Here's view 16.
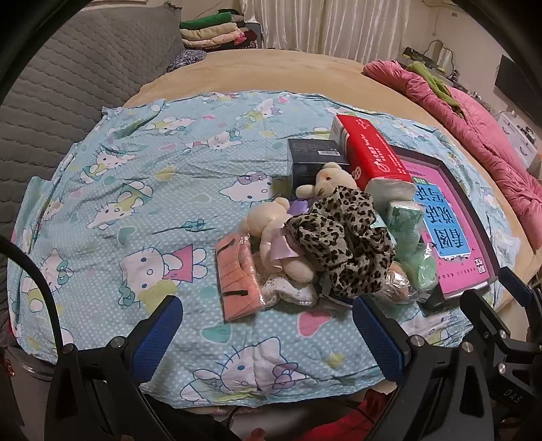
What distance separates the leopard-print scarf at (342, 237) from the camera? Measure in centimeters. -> about 17.1 centimeters
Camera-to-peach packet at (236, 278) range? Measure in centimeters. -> about 19.4 centimeters
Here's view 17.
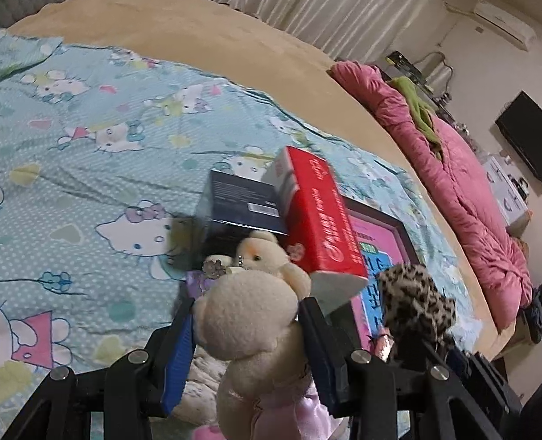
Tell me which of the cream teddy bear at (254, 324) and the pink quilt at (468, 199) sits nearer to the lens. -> the cream teddy bear
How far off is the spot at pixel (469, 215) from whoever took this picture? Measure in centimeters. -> about 74.8 centimeters
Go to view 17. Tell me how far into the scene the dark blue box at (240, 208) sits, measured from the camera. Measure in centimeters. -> about 24.8 centimeters
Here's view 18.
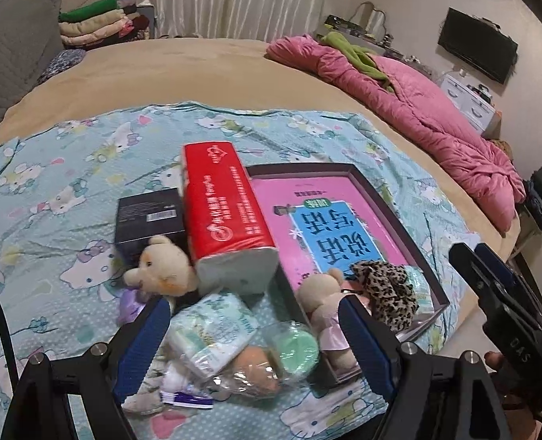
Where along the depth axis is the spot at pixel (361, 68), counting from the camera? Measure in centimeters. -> about 87.4 centimeters
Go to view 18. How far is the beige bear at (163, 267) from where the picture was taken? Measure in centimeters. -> about 18.9 centimeters
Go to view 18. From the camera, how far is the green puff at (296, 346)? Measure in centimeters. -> about 18.4 centimeters
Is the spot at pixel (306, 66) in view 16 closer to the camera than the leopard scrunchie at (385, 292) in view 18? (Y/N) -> N
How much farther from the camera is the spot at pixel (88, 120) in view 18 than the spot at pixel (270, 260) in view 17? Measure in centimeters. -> 20.1 centimeters
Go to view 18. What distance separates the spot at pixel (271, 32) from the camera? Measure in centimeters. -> about 231.2 centimeters
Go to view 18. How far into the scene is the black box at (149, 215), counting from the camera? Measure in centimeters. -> about 23.0 centimeters
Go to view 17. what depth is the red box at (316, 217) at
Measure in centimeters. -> about 25.5 centimeters
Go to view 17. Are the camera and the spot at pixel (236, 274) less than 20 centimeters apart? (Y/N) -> Y
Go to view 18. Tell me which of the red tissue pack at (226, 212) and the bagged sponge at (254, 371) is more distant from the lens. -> the red tissue pack
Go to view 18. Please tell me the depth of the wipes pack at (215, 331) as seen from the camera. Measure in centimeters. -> about 18.2 centimeters
